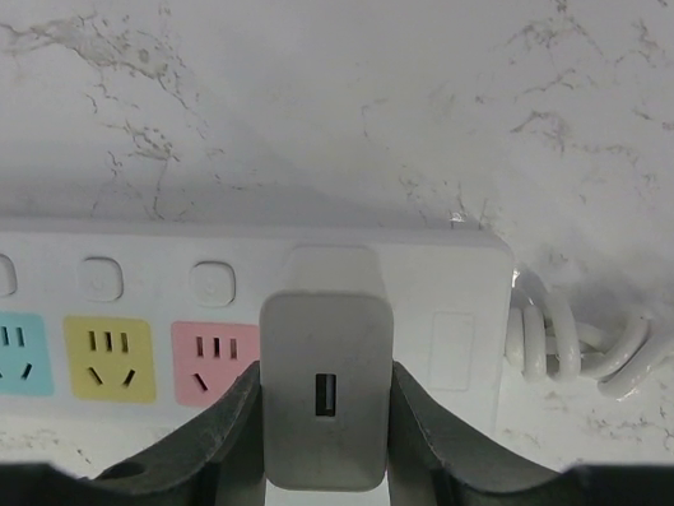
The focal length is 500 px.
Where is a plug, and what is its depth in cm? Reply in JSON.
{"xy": [324, 366], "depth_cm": 12.4}
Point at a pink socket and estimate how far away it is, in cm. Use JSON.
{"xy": [214, 362], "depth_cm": 18.7}
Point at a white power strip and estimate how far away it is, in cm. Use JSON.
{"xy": [464, 329], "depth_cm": 18.2}
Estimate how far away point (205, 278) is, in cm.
17.8
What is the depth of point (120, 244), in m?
0.177
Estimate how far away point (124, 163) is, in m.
0.197
